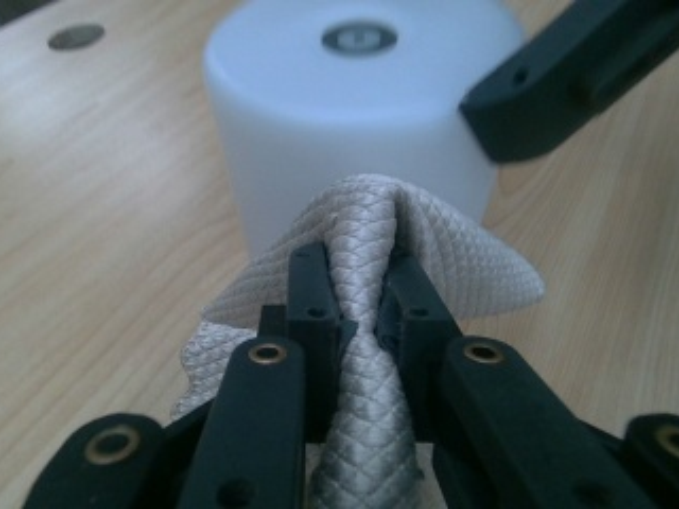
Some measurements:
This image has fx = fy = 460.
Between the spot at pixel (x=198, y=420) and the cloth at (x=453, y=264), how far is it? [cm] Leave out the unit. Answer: 6.4
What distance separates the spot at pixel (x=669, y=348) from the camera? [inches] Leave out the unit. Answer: 7.7
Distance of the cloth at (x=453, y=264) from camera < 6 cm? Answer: nope
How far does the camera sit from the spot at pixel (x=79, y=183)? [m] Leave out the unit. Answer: 0.260
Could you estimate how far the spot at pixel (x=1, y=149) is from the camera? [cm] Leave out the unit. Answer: 28.1
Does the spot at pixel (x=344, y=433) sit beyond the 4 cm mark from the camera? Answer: yep
